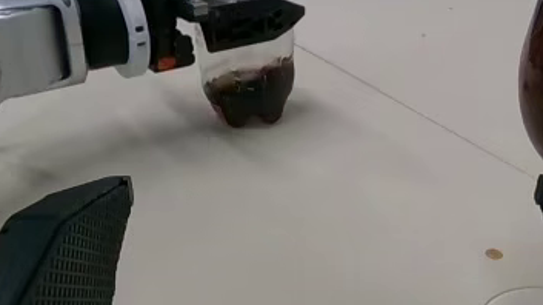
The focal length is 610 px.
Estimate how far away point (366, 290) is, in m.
0.277
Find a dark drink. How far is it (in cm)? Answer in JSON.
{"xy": [242, 94], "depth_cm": 40.0}
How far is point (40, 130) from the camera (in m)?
0.422
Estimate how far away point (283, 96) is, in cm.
41.6
